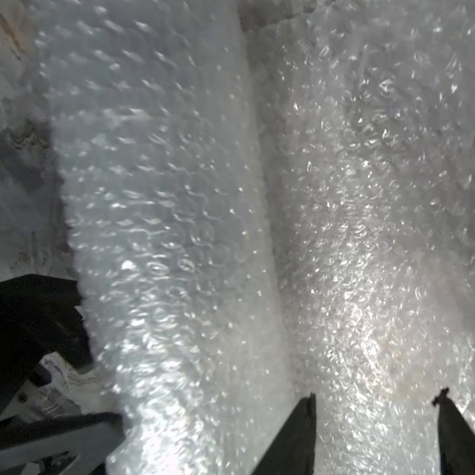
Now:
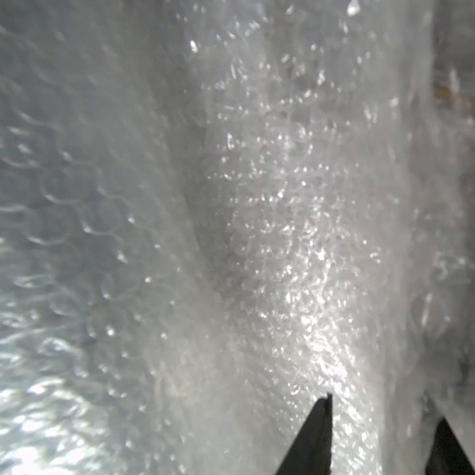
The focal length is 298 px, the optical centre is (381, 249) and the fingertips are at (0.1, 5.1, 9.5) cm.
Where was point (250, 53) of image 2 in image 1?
[335, 115]
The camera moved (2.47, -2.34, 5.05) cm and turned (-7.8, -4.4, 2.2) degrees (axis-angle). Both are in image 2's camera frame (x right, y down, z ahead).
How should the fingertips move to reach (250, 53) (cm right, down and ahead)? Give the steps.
Match in image 1: (335, 115)
Lens distortion: small
Corrected for the turn = (335, 115) rotated by (7.8, 4.4, -2.2) degrees = (349, 66)
Shift in x = 349 − 250 = 99 px
Pixels from centre = 349 − 381 = -32 px
Depth = (focal length × move right − pixels from centre × move ahead) ÷ shift = (298 × 2.47 − (-32) × 5.05) ÷ 99 = (736.06 − (-161.6)) ÷ 99 = 897.66 ÷ 99 = 9.1 cm
Right of the camera ≈ -4.0 cm
Down from the camera ≈ -5.6 cm
From the fingertips = (right, down, depth) − fingertips = (-4.0, -5.6, 9.1) − (0.1, 5.1, 9.5) = (-4.1, -10.7, -0.4) cm
Would the fingertips close on that exact spot? no
